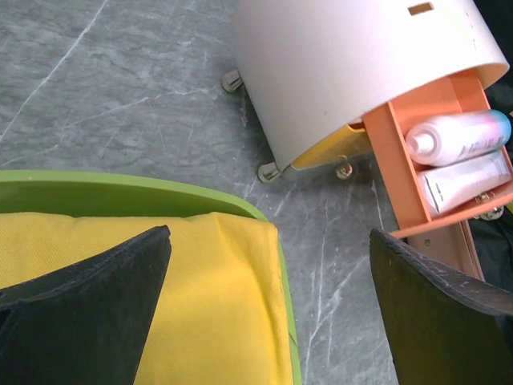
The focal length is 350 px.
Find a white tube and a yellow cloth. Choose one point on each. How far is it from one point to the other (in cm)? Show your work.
White tube: pixel (454, 184), depth: about 27.9 cm
Yellow cloth: pixel (218, 342), depth: about 26.1 cm
Difference across the image: about 22.3 cm
Depth difference = 27.9 - 26.1 = 1.8 cm
Straight-line distance = sqrt(difference across the image^2 + depth difference^2) = sqrt(22.3^2 + 1.8^2) = 22.4 cm
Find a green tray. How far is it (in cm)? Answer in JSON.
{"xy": [69, 192], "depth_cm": 24.4}
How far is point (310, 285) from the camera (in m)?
0.424
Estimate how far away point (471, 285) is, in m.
0.086
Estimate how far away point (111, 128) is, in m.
0.347
